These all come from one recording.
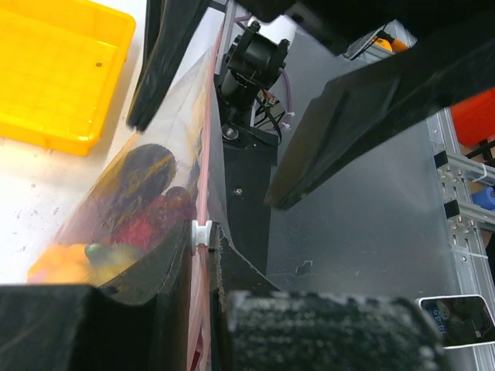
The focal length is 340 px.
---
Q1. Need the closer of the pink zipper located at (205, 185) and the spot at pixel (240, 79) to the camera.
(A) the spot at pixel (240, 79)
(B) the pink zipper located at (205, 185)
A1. B

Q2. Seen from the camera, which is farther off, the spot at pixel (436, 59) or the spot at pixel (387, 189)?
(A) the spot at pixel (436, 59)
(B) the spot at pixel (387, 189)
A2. B

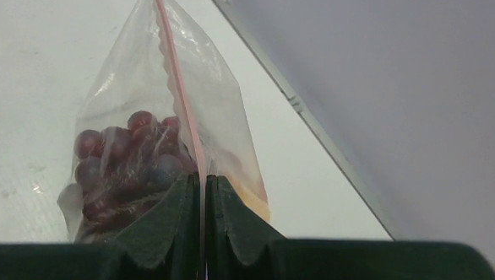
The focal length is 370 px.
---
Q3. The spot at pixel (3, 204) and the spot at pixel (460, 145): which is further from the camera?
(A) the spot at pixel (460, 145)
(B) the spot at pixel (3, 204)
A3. A

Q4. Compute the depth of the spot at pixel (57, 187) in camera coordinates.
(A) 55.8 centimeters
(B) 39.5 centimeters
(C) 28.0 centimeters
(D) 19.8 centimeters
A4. B

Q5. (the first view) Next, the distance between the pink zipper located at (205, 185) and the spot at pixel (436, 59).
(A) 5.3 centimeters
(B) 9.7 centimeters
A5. B

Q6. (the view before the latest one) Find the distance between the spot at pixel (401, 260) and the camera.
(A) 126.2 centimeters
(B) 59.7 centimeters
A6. B

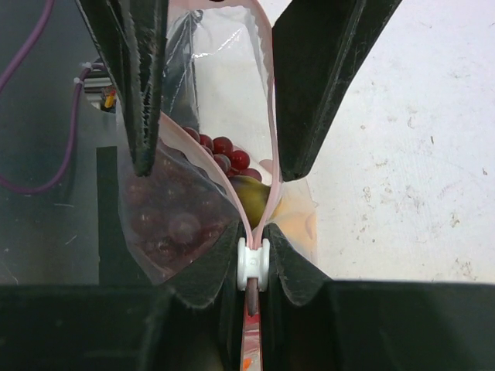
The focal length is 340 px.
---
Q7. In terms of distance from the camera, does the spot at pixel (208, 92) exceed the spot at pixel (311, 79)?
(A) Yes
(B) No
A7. A

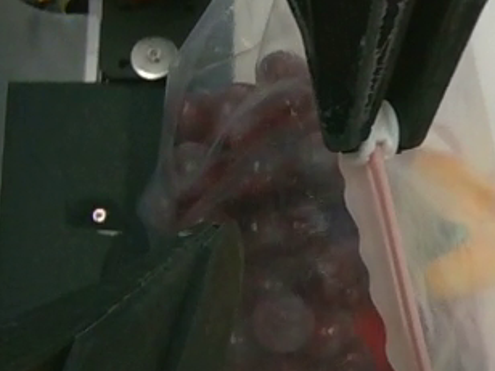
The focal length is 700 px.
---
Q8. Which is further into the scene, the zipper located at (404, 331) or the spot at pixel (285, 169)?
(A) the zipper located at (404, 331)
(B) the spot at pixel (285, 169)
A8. B

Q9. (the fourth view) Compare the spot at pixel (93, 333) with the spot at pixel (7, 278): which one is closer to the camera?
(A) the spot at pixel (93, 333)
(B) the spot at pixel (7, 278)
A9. A

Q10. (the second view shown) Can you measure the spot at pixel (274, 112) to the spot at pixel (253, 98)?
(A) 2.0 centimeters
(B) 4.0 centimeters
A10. B

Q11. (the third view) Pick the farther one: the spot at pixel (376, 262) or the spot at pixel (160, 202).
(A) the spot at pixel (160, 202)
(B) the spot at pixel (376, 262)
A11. B

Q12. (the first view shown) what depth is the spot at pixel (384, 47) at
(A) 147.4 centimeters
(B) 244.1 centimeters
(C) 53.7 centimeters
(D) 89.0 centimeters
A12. D

